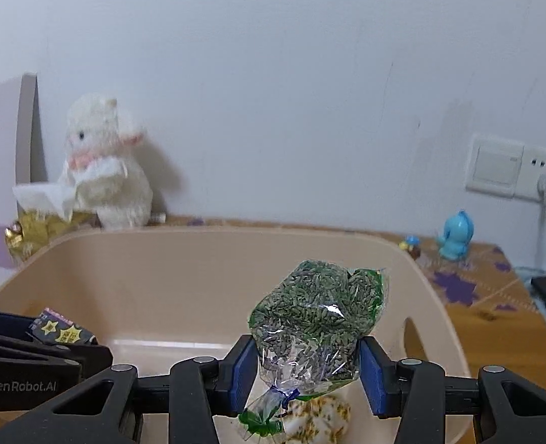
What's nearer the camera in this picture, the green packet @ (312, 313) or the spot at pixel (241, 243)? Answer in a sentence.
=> Between the green packet @ (312, 313) and the spot at pixel (241, 243), the lens is nearest to the green packet @ (312, 313).
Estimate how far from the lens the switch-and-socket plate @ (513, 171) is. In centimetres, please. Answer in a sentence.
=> Looking through the camera, the switch-and-socket plate @ (513, 171) is about 51.2 cm away.
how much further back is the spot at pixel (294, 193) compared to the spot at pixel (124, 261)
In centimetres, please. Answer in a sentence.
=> In this image, the spot at pixel (294, 193) is behind the spot at pixel (124, 261) by roughly 29.2 cm.
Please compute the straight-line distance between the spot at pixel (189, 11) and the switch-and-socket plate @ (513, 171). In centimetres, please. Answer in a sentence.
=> The distance from the spot at pixel (189, 11) to the switch-and-socket plate @ (513, 171) is 57.7 cm.
